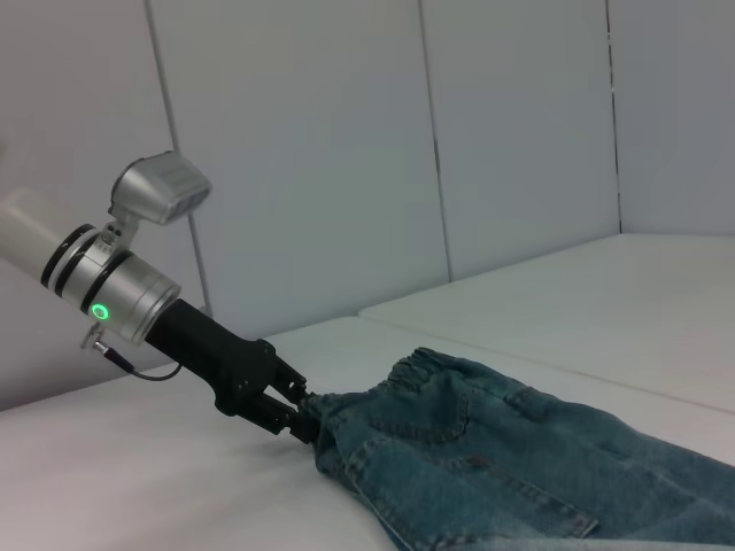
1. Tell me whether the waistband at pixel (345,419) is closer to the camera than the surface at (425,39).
Yes
